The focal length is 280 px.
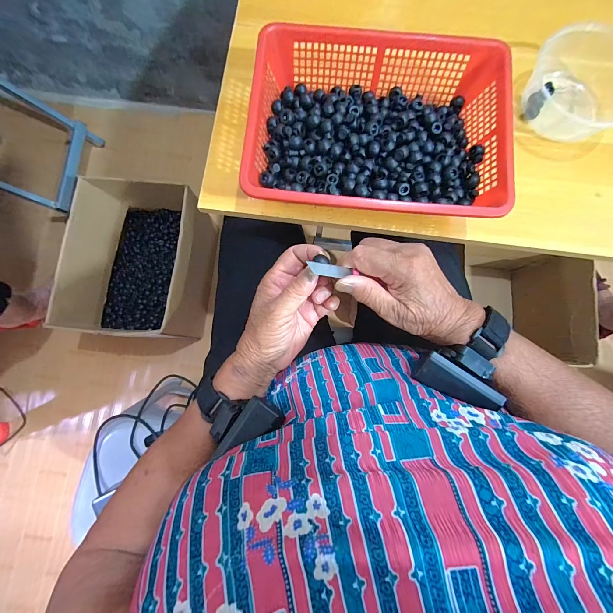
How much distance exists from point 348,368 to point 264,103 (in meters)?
0.326

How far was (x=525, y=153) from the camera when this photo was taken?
41.2 cm

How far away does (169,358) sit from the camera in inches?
34.12

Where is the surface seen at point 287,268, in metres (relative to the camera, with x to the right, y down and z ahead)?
(-0.019, -0.039, 0.288)

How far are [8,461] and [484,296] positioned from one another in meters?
1.490

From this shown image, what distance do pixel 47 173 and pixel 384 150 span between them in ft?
4.564

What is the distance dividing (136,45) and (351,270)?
102.2cm

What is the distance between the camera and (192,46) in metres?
0.786

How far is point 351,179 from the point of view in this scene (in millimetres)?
331

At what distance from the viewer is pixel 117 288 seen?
0.790 meters

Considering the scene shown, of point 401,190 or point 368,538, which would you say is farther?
point 401,190

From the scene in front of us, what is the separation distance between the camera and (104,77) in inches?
36.17

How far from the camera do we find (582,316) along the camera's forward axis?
0.654 meters

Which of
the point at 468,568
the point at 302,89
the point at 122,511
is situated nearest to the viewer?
the point at 468,568

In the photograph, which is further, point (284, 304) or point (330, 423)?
point (284, 304)

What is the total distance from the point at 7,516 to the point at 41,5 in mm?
1342

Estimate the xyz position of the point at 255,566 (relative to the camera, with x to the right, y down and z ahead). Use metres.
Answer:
(-0.024, 0.125, 0.137)

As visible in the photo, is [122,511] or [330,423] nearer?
[330,423]

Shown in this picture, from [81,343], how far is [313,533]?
99.3cm

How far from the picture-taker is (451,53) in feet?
1.153

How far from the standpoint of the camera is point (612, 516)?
5.29 inches

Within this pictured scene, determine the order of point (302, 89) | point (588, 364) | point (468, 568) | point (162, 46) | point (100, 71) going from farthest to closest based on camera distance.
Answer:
point (100, 71)
point (162, 46)
point (588, 364)
point (302, 89)
point (468, 568)

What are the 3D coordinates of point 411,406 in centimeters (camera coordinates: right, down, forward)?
(8.2, 7.8, 22.1)
